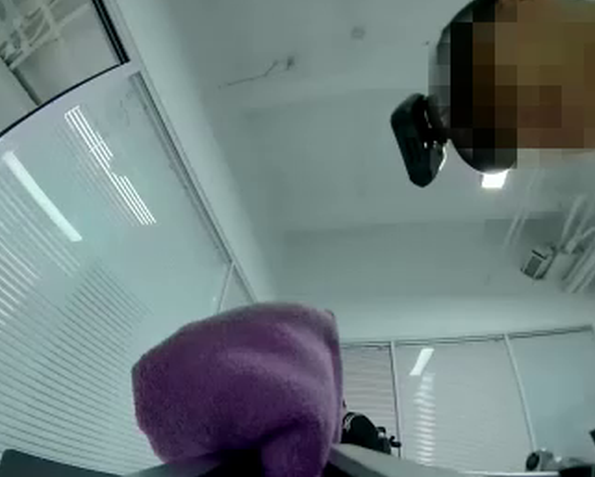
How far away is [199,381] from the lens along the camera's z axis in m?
0.083

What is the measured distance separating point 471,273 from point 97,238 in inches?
136.53

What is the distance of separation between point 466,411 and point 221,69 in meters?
3.566

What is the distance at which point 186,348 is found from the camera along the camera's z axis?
8.9cm

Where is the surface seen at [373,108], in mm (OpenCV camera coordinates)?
(675, -1188, 2507)

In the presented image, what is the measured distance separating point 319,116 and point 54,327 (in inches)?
100.32

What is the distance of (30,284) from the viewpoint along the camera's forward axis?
1.858 ft

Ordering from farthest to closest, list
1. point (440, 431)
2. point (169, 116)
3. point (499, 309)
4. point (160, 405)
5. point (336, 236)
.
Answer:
point (336, 236) → point (499, 309) → point (440, 431) → point (169, 116) → point (160, 405)

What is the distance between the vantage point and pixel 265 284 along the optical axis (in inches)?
103.98

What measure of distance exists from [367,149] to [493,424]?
2.867 meters

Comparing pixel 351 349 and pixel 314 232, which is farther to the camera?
pixel 314 232

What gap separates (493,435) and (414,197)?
2.595 meters

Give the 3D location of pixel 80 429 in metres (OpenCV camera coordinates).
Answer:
(-0.659, 0.531, 0.570)

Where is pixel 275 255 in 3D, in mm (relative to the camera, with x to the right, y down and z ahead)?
(-247, 181, 3128)

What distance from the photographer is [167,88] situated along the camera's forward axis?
4.410 feet

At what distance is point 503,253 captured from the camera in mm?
3103

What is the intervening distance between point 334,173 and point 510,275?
2372 mm

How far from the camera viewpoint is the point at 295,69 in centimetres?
229.1

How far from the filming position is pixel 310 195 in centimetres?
323.5

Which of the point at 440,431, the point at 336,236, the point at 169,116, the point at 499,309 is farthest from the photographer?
the point at 336,236

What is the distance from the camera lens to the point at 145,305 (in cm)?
103.3

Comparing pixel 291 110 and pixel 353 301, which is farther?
pixel 353 301

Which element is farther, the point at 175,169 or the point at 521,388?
the point at 521,388
